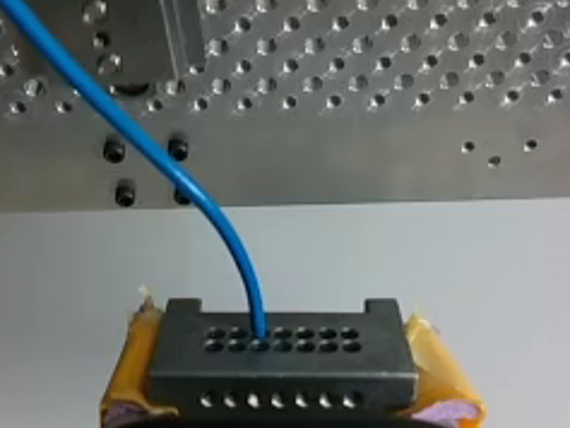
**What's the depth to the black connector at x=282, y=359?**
11.4 cm from the camera.

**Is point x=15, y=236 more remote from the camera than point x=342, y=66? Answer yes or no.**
Yes.

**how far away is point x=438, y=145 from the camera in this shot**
Point x=438, y=145 sits about 35.3 cm away.

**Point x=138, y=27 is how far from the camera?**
It's 29.0 cm away.

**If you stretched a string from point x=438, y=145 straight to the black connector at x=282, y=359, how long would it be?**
Looks like 25.7 cm.

